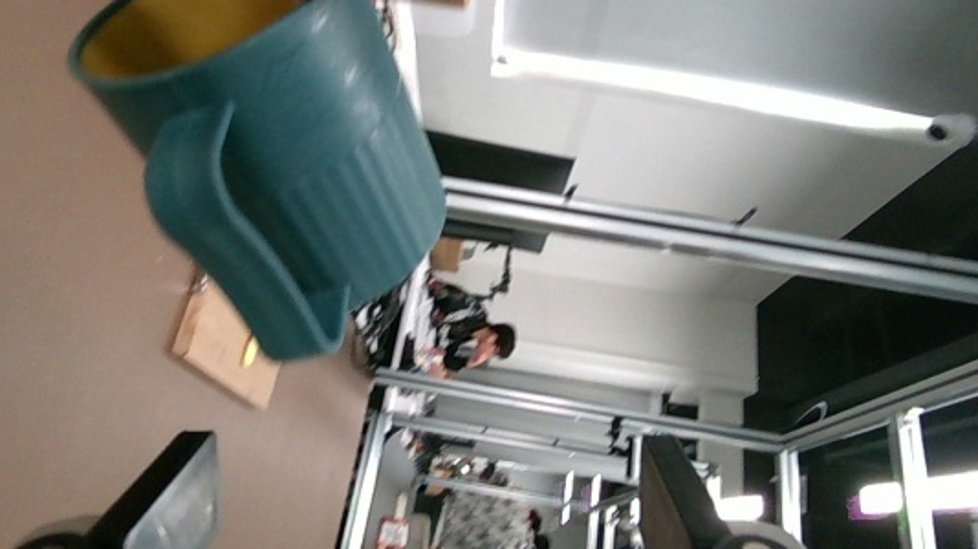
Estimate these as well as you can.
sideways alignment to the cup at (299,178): left by 34 millimeters
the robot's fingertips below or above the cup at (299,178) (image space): below
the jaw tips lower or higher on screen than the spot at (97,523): higher
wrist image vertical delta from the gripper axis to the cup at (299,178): up by 60 millimeters
